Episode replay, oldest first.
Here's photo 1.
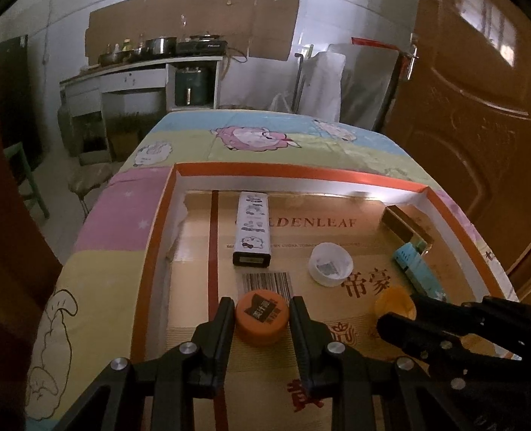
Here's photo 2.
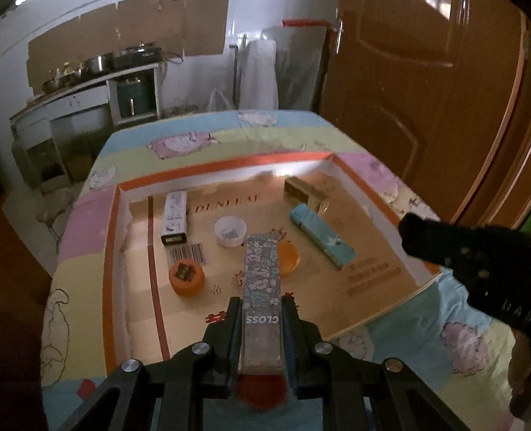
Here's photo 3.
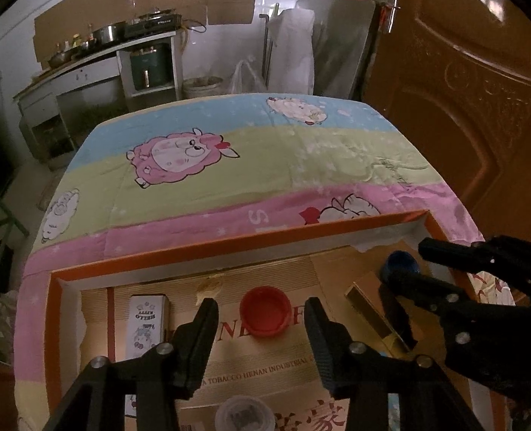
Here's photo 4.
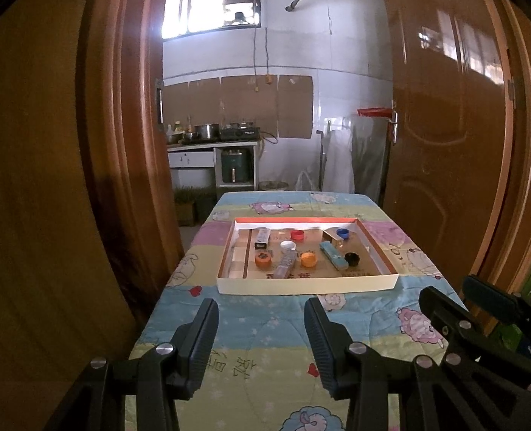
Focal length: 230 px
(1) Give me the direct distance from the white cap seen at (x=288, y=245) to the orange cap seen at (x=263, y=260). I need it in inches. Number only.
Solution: 2.9
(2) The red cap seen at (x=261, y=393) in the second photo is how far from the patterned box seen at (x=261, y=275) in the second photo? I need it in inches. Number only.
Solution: 3.4
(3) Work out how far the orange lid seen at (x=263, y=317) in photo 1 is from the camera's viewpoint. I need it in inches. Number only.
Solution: 4.5
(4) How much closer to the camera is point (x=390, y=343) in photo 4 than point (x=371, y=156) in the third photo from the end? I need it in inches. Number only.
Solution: 7.6
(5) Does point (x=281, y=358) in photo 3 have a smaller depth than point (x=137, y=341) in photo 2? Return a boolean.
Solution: true
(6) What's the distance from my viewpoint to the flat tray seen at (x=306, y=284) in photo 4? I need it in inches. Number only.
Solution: 13.3
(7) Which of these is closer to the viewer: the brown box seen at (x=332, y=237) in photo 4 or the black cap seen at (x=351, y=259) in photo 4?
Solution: black cap
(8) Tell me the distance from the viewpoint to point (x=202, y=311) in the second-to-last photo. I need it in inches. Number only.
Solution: 3.9
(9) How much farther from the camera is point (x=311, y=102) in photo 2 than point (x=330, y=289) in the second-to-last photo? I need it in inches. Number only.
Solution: 41.7
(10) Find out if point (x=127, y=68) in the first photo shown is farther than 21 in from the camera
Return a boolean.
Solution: true
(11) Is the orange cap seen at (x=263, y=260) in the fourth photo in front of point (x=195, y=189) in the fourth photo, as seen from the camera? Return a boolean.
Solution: true
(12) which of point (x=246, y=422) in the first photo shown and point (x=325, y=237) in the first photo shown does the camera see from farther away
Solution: point (x=325, y=237) in the first photo shown
